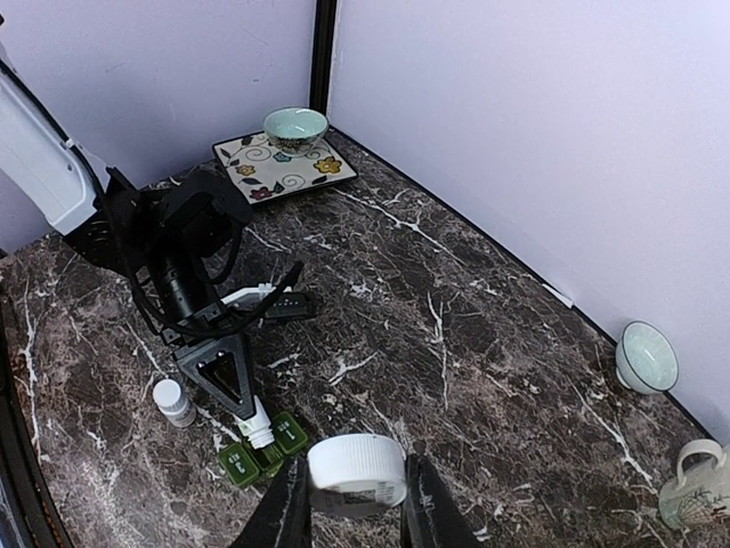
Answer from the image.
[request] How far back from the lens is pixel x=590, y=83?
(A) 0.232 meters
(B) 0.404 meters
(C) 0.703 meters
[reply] B
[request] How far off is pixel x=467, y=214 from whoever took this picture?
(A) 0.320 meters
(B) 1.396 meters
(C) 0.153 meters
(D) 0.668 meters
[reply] D
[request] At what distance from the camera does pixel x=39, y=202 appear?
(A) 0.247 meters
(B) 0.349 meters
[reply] A
